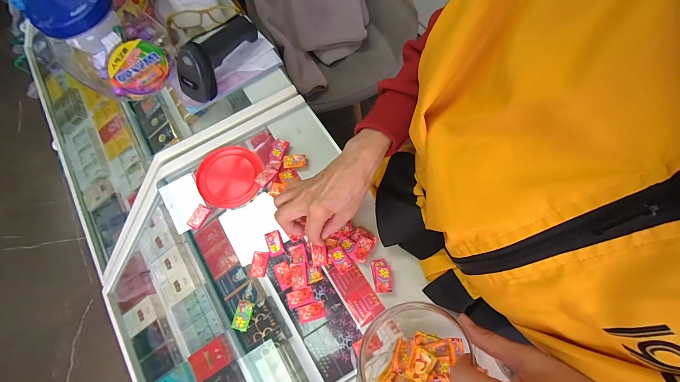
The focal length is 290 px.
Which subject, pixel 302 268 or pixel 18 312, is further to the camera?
pixel 18 312

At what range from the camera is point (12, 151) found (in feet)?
4.842

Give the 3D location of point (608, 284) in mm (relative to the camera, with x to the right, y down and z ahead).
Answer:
(148, 51, 158)

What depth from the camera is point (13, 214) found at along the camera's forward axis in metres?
1.247

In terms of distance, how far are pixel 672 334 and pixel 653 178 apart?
0.267 ft

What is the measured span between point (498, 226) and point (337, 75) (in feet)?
3.206

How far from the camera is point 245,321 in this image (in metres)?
0.374

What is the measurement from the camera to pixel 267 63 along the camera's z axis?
0.528 m

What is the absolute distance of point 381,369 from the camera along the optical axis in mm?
337

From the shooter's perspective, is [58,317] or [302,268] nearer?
[302,268]

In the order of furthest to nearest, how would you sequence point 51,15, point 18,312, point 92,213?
1. point 18,312
2. point 92,213
3. point 51,15

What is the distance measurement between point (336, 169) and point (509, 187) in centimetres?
19.6

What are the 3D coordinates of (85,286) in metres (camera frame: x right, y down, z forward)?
(-1.076, 0.402, 1.211)

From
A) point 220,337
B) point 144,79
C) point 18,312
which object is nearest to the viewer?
point 144,79

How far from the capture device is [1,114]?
1.480 metres

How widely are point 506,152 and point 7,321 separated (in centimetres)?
178.0

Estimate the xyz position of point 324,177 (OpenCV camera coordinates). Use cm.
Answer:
(-1.9, -1.6, 34.4)

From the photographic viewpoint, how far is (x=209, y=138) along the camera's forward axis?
47.9cm

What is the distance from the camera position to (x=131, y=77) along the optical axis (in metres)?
0.433

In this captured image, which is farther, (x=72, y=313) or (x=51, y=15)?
(x=72, y=313)

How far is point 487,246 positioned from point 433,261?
6.53 inches

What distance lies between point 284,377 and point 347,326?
15.2cm

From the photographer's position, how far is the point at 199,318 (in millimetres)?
602
